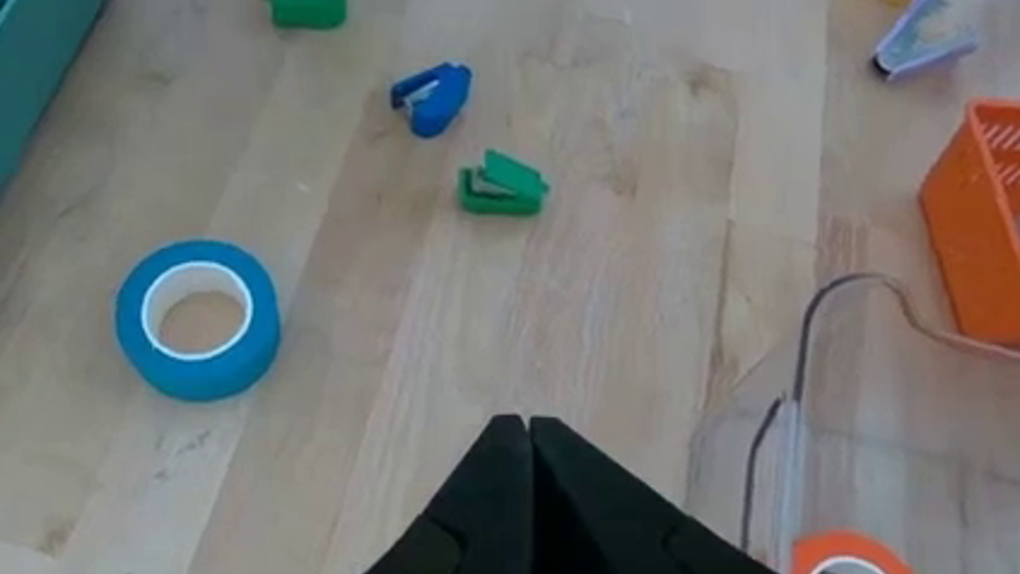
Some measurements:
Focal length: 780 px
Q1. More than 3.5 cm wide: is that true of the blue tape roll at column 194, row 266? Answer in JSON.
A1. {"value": true}

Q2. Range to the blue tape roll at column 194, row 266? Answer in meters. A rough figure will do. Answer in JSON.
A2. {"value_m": 0.31}

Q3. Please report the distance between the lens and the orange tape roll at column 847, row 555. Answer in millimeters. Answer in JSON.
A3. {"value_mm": 296}

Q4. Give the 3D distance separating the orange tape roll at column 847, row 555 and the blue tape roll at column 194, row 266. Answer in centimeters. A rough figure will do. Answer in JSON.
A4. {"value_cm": 28}

